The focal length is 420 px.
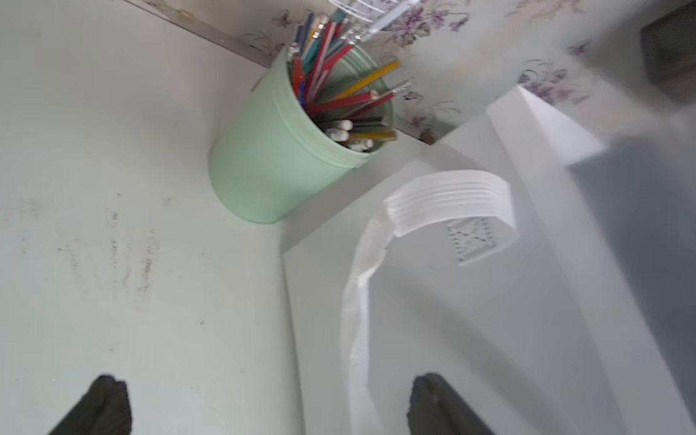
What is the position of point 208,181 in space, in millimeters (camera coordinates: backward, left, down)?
(-393, 138, -33)

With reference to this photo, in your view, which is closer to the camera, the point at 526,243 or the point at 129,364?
the point at 526,243

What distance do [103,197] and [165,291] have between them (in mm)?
91

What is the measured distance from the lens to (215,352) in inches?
13.95

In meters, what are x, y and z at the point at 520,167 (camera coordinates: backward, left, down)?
(-0.236, -0.087, -0.026)

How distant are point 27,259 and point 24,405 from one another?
0.302 feet

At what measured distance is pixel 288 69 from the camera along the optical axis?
0.958 feet

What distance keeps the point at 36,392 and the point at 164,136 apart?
8.50 inches

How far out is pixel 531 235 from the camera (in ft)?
0.759

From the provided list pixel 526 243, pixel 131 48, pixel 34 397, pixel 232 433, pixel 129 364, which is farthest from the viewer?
pixel 131 48

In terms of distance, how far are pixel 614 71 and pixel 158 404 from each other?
0.639 meters

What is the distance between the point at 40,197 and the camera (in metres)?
0.298

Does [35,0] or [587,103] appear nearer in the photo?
[35,0]

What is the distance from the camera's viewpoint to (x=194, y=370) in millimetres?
339

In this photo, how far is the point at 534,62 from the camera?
572mm

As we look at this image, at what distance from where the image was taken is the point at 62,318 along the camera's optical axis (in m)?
0.289

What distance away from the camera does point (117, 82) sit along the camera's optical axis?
36.1 centimetres
